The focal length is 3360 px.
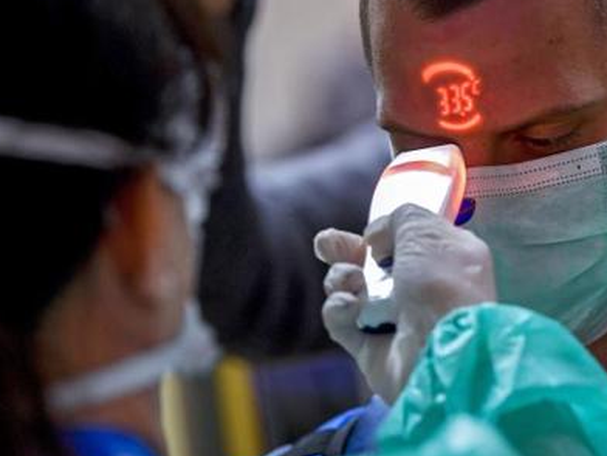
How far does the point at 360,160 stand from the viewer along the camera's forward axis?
26.0ft

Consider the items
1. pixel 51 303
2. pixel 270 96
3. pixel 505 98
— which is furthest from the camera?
pixel 270 96

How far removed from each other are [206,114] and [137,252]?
0.16 metres

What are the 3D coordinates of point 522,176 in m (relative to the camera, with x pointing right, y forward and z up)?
(0.28, 4.31, 0.07)

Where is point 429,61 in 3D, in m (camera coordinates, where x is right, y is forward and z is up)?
(0.17, 4.42, 0.22)

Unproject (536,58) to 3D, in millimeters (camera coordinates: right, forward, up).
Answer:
(302, 4347, 220)

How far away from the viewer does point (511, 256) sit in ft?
14.3

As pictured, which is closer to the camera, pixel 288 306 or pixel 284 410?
pixel 288 306

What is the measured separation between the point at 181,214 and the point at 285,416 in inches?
258

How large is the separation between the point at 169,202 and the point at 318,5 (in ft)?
29.9

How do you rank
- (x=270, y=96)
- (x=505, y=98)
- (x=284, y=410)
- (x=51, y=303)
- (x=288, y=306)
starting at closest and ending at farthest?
(x=51, y=303) < (x=505, y=98) < (x=288, y=306) < (x=284, y=410) < (x=270, y=96)

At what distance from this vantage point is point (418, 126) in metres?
4.40

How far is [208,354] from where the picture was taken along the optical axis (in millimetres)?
3096

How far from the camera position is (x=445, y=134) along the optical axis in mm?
4349

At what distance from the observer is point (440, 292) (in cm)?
346

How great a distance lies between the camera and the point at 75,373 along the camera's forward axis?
269 centimetres

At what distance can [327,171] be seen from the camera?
7875mm

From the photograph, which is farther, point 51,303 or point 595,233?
point 595,233

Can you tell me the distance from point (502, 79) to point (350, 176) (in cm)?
346

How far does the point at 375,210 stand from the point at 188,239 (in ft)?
3.63

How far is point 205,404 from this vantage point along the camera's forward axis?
968 centimetres

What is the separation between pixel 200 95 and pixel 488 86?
5.12ft
